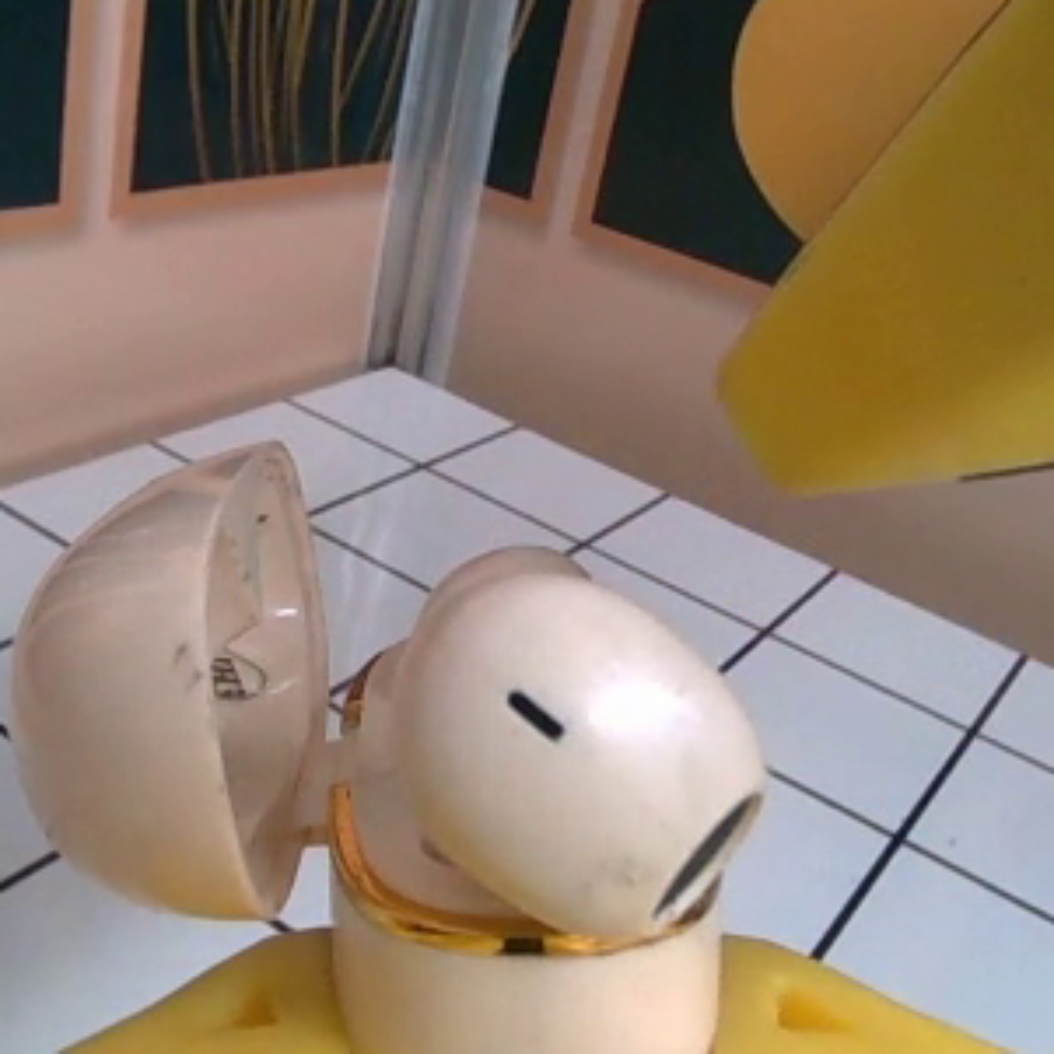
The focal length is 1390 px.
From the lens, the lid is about 9cm away.
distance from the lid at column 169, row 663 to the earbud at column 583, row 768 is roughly 4cm
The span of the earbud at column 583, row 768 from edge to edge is 2cm.
